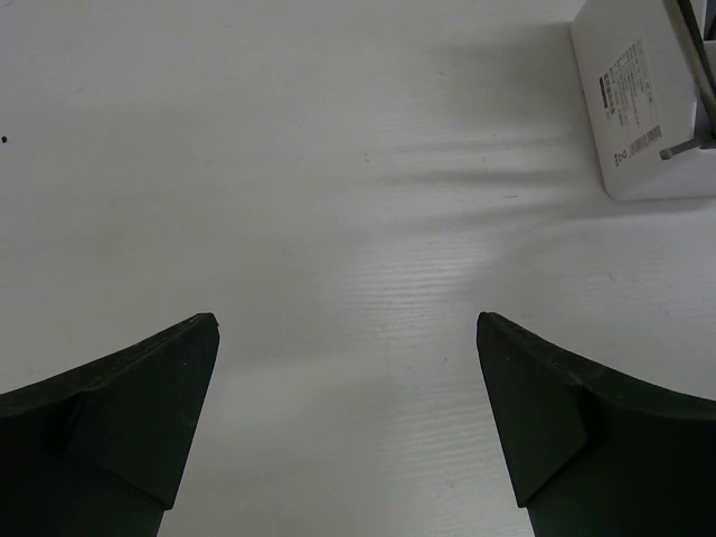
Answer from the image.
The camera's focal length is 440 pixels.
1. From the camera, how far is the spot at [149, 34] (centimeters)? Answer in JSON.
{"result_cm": 29.1}
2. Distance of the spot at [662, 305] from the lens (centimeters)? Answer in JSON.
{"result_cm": 27.6}
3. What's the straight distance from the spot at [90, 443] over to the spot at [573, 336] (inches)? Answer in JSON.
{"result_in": 10.2}
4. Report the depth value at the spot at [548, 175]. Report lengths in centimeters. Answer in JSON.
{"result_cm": 29.0}
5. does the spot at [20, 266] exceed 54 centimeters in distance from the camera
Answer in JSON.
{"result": false}
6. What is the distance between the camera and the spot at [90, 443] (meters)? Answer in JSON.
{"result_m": 0.082}
